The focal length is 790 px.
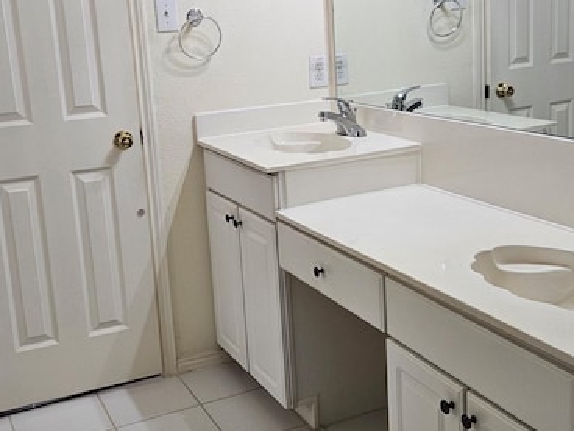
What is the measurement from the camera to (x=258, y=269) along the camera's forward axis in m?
2.59

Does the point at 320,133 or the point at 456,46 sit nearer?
the point at 456,46

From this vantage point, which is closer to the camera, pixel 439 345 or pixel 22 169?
pixel 439 345

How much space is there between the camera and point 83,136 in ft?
9.07

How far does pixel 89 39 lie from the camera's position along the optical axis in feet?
8.88

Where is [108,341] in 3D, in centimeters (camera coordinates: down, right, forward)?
(46, -66, 297)

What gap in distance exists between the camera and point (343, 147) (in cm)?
274

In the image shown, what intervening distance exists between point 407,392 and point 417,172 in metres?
0.94

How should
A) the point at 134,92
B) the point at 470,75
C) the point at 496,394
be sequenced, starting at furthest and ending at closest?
the point at 134,92 > the point at 470,75 > the point at 496,394

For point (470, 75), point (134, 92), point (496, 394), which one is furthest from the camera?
point (134, 92)

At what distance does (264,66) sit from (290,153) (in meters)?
0.47

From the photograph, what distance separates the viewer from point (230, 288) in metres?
2.88

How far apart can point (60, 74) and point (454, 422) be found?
1.78 meters

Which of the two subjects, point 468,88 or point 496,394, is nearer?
point 496,394

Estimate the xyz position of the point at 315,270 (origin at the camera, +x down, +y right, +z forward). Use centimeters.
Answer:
(15, 8, 216)

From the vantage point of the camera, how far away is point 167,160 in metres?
2.91

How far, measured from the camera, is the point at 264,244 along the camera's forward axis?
252 centimetres

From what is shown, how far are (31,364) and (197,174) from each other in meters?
0.90

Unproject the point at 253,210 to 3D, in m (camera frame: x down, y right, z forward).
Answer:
(-0.02, -0.11, 2.56)

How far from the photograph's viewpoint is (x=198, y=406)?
285cm

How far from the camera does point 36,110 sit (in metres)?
2.69

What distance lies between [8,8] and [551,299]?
1.91 m

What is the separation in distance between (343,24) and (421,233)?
3.99 feet
